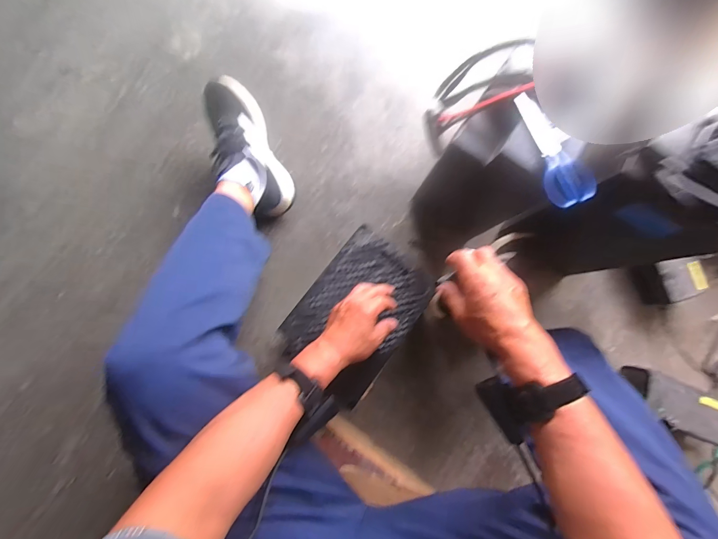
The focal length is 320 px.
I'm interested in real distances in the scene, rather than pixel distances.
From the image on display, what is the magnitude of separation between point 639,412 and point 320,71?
88.1 centimetres

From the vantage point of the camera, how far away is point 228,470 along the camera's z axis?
1.031ft

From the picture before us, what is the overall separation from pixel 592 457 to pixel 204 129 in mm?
872

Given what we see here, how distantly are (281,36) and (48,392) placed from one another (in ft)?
3.04

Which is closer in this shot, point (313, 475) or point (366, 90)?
point (313, 475)

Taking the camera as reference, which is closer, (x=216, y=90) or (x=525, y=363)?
(x=525, y=363)

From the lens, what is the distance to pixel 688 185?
39.8 cm

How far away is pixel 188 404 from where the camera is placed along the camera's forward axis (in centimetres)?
35.5

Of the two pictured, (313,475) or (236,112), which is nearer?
(313,475)

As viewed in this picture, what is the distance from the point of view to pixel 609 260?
0.64 metres

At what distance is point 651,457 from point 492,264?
285 mm

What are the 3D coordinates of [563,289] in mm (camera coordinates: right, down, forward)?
(472, 47, 737)

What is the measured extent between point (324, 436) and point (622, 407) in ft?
1.43

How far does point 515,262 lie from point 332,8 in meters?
0.77

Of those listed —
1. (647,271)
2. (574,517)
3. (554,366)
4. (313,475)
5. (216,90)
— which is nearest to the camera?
(574,517)

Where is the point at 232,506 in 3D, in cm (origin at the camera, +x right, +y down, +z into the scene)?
(-12.3, 23.2, 31.1)

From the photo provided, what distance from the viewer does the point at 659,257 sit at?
566 mm

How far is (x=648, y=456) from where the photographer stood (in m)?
0.37

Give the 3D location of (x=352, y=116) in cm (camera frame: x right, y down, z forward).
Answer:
(-1.5, -36.2, 75.6)

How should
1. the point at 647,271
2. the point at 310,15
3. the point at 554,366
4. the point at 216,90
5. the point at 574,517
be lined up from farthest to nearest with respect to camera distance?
the point at 310,15 > the point at 647,271 > the point at 216,90 > the point at 554,366 > the point at 574,517

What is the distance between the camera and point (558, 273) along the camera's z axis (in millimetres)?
711

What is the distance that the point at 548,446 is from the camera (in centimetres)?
31.1

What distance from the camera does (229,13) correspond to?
0.77m
